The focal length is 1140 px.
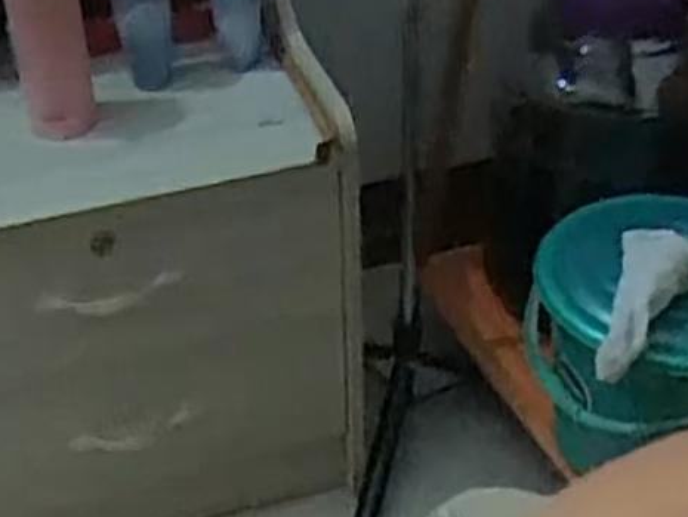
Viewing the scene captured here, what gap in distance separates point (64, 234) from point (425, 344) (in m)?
0.537

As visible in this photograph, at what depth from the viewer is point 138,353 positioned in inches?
44.45

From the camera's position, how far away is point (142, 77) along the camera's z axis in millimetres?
1207

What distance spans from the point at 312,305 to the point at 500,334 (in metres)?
0.316

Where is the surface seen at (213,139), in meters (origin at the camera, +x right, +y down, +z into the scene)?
(-0.125, -0.114, 1.089)

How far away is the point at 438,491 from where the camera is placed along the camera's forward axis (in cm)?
138.4

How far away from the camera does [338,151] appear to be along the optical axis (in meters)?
1.037

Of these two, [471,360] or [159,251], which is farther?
[471,360]

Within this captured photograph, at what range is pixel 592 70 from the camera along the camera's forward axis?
123.4 cm

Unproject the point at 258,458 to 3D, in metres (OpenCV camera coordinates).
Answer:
(-0.098, 0.226, 1.299)

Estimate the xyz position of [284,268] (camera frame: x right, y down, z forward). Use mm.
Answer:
(-58, 10, 1120)

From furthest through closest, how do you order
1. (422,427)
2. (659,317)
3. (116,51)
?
(422,427) > (116,51) > (659,317)

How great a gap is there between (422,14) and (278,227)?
0.399 metres

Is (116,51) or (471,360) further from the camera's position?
(471,360)

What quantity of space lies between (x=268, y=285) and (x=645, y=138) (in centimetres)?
46.3

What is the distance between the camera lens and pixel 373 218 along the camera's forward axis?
1.597 meters

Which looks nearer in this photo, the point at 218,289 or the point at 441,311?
the point at 218,289

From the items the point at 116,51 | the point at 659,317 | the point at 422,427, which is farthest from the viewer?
the point at 422,427

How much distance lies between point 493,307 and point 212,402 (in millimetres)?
376

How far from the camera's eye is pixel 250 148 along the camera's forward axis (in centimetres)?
107.6

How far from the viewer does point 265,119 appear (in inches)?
43.22

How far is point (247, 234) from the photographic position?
1.070m

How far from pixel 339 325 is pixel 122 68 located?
35.4 cm
